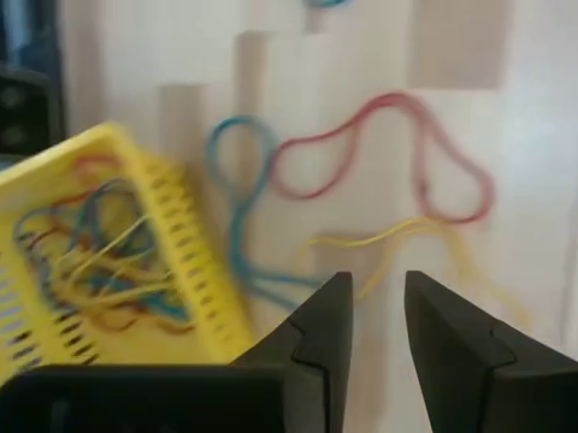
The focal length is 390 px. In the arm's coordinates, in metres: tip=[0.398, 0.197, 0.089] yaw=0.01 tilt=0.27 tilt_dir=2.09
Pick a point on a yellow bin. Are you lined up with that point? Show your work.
Yellow bin: pixel (21, 336)
Going straight down, the gripper lands at: (387, 232)
Offset right in the image ~ -0.178 m
Offset up in the image ~ -0.050 m
Image right, in the arm's axes = (cos(yaw), sin(yaw)) = (cos(0.01), sin(0.01)) = (1.000, 0.010)
Image up, in the arm's axes = (-sin(yaw), cos(yaw)) = (-0.010, 1.000)
Move = offset right * image right + offset up * image up = -0.178 * (1.000, 0.010) + (-0.050) * (-0.010, 1.000) = (-0.177, -0.052) m
Goal = tip + move = (0.398, 0.197) + (-0.177, -0.052) = (0.221, 0.145) m
Distance to move = sqrt((-0.177)**2 + (-0.052)**2) = 0.184 m
Lined up (within 0.02 m)? 0.184 >= 0.02, so no
